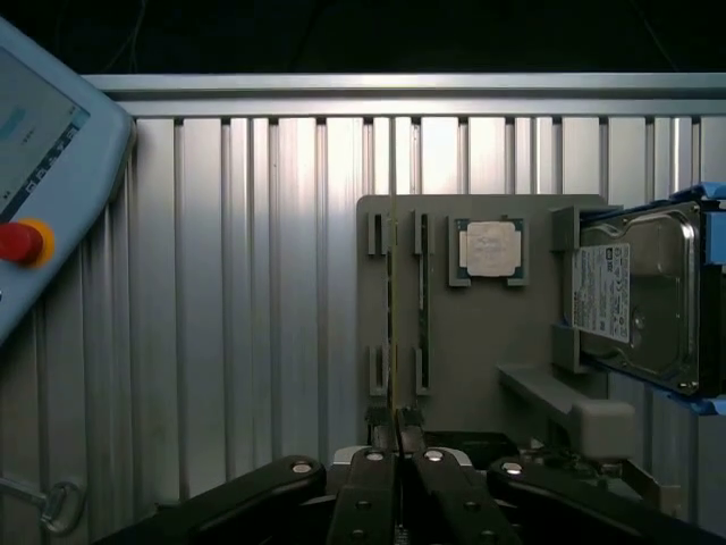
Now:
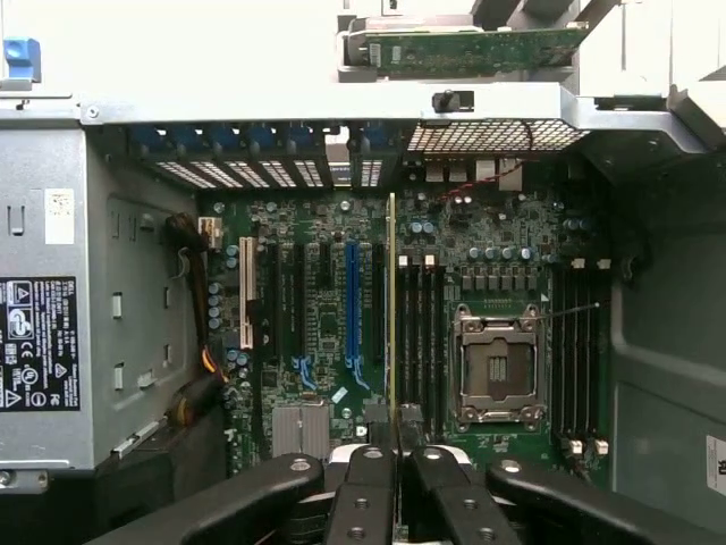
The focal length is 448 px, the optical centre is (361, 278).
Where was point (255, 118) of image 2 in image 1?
out of view
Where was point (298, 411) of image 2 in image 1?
out of view
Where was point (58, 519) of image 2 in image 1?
out of view
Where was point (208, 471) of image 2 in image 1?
out of view
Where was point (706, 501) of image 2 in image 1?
out of view
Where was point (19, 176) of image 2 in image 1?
out of view
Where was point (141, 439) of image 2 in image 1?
out of view
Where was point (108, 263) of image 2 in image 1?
out of view
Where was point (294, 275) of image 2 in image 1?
out of view
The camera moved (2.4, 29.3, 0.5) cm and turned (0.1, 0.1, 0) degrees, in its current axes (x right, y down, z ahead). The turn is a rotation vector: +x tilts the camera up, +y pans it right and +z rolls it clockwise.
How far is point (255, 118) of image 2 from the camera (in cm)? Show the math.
In image 1: out of view, so can't triangulate
Depth: about 20.4 cm
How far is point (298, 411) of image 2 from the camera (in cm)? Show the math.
In image 1: out of view, so can't triangulate
Depth: about 35.1 cm
